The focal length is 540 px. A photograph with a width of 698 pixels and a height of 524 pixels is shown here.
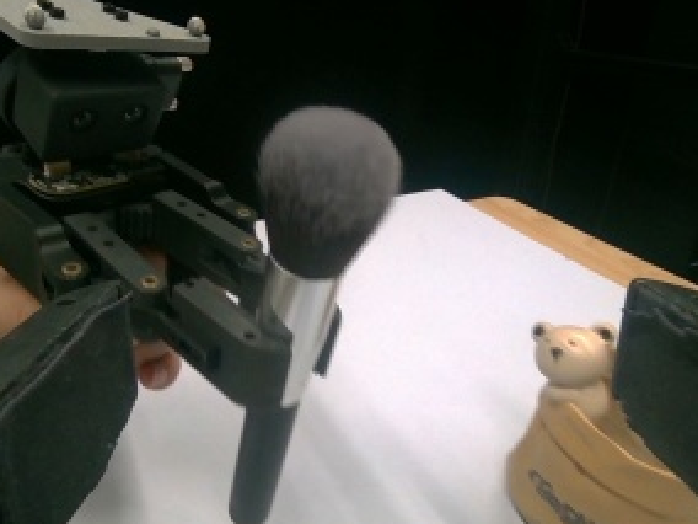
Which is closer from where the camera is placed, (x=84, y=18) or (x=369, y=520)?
(x=84, y=18)

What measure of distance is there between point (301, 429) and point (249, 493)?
5.01 inches

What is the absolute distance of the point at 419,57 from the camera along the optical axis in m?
1.26

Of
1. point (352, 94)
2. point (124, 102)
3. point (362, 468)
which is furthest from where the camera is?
point (352, 94)

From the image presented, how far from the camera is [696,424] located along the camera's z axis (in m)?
0.08

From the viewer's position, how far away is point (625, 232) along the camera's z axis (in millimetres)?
1573

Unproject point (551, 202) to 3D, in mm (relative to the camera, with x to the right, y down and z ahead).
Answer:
(588, -171, 1581)

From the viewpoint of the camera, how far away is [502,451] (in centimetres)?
29.7

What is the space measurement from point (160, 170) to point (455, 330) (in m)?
0.26

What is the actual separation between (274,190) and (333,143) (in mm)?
17

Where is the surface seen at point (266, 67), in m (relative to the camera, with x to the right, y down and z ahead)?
(-0.167, -0.392, 1.073)

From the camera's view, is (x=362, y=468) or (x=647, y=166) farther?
(x=647, y=166)

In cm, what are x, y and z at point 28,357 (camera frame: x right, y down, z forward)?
(-4.0, 1.2, 6.4)

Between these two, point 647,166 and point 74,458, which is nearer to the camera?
point 74,458

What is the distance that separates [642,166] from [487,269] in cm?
123.0

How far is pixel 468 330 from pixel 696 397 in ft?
1.06

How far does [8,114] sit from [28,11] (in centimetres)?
4.8

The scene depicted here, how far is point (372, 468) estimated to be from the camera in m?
0.28

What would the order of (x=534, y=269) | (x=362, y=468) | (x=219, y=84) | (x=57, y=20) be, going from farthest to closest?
1. (x=219, y=84)
2. (x=534, y=269)
3. (x=362, y=468)
4. (x=57, y=20)

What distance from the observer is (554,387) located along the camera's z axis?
0.22 metres

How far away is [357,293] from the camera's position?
0.44m

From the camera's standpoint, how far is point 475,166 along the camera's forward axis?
5.019 ft

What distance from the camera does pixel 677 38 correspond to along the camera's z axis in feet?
4.30
